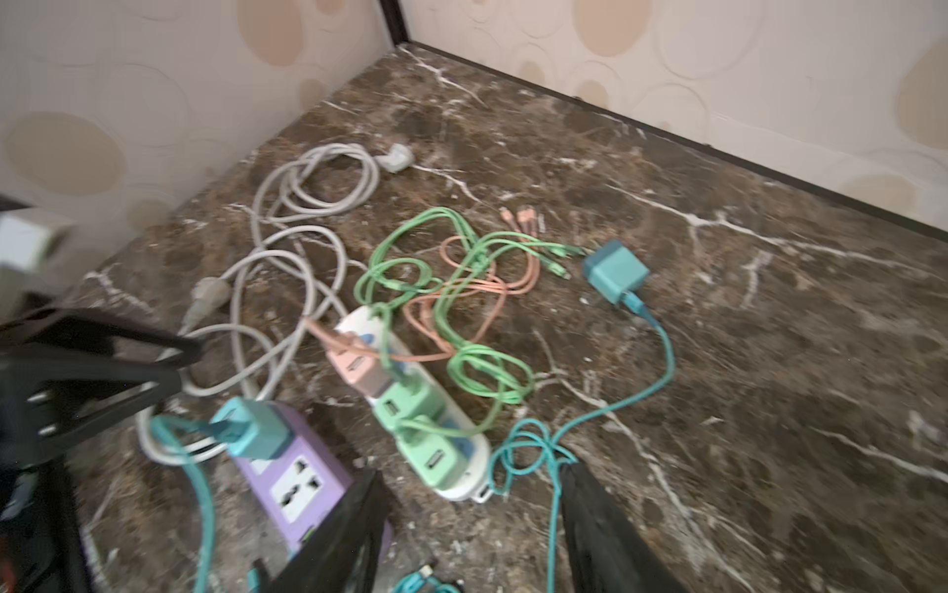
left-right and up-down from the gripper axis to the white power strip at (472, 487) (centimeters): 0.1 to the right, 14.3 down
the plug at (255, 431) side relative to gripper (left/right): left
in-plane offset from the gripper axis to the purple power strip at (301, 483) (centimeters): 13.5 to the left, 15.8 down
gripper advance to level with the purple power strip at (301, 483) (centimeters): 11.3
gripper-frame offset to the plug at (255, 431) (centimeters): 15.9 to the left, 10.8 down, 11.6 forward
